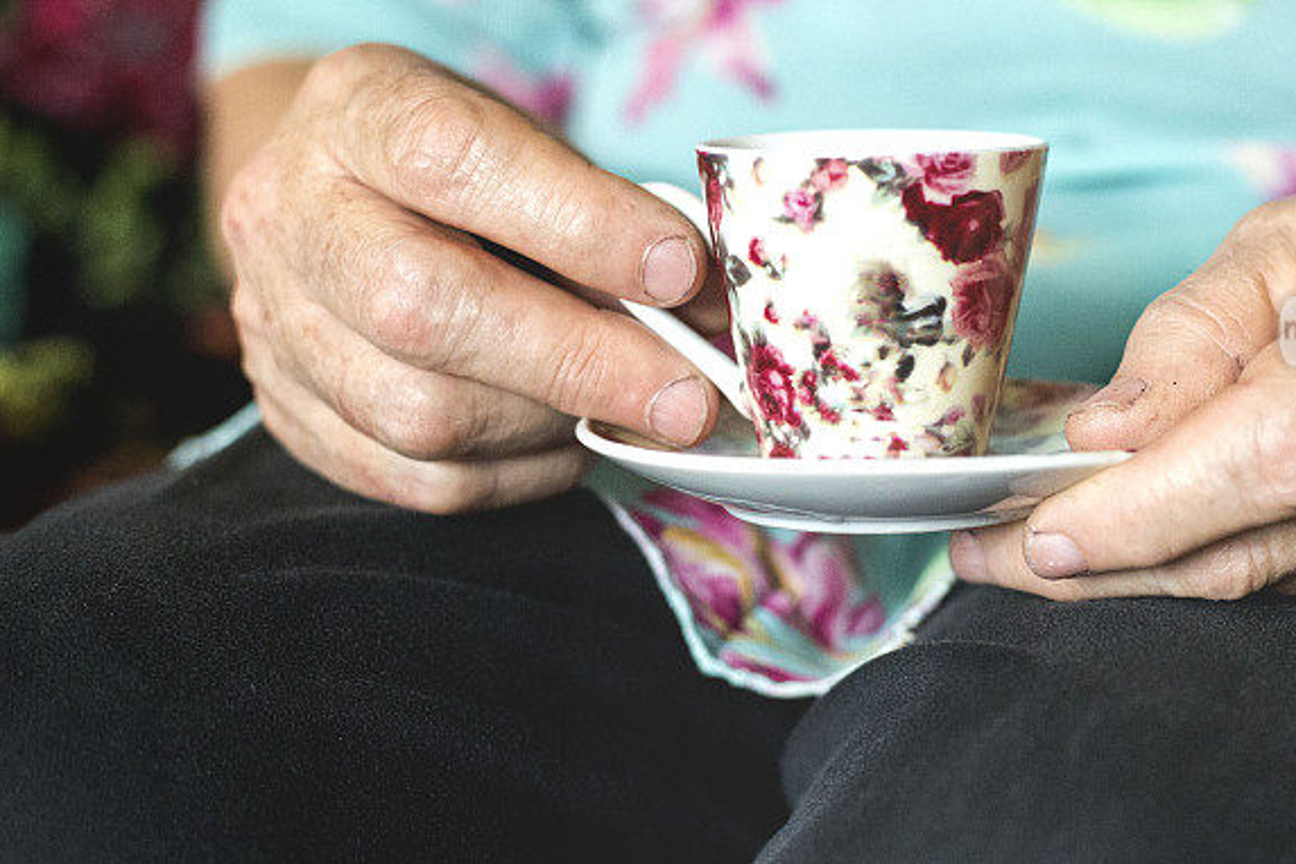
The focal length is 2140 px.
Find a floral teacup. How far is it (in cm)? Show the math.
Pixel: (874, 281)
Endpoints: (865, 453), (878, 132)
Size in pixels = sqrt((878 - 865)**2 + (453 - 132)**2) = 321 px
Actual size ~ 6.8 cm
Depth = focal length * actual size / size in pixels = 2140 * 6.8 / 321 = 45.3 cm
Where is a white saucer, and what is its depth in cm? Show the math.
Pixel: (874, 485)
Endpoints: (584, 444), (1122, 458)
Size in pixels = sqrt((1122 - 584)**2 + (458 - 444)**2) = 538 px
Actual size ~ 10.7 cm
Depth = focal length * actual size / size in pixels = 2140 * 10.7 / 538 = 42.6 cm
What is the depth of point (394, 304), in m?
0.46
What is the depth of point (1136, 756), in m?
0.40
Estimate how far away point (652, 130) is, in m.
0.64
